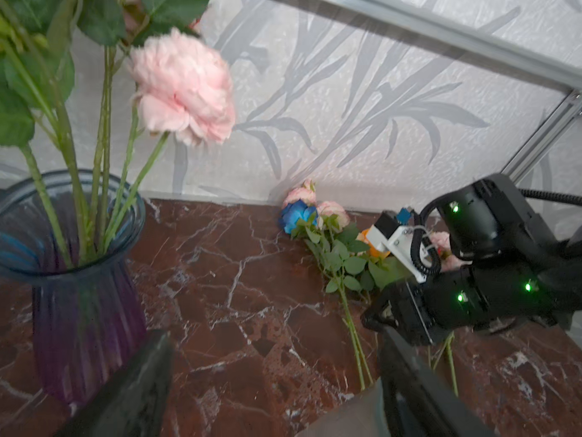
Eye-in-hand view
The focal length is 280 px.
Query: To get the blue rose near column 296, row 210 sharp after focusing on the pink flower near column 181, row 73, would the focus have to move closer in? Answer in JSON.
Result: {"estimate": "no"}
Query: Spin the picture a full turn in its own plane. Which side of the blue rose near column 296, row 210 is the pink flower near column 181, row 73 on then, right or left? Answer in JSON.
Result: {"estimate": "left"}
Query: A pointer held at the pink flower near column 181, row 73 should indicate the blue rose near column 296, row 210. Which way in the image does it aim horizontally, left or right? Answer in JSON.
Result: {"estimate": "right"}
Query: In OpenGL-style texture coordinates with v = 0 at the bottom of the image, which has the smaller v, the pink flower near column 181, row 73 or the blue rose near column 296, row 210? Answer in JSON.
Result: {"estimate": "the blue rose"}
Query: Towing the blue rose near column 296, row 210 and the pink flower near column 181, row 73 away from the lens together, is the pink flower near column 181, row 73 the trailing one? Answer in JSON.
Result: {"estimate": "yes"}
